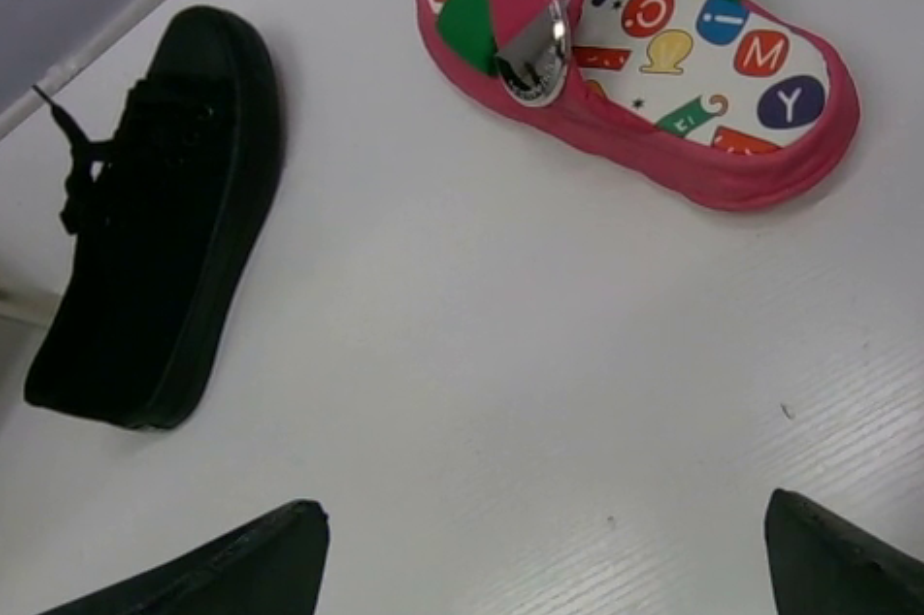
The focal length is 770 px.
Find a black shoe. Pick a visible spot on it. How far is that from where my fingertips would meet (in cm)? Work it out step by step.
Where the fingertips would meet: at (543, 514), depth ≈ 14.9 cm
Black shoe: at (167, 200), depth ≈ 41.1 cm
Ahead = object depth - fingertip depth = 41.1 - 14.9 = 26.2 cm
Right of the fingertips ≈ -21.3 cm
Down from the fingertips ≈ -13.5 cm
Total distance = √(ahead² + right² + down²) = √(26.2² + (-21.3)² + (-13.5)²) = 36.4 cm
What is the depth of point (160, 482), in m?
0.440
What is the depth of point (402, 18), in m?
0.442
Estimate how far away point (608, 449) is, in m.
0.353
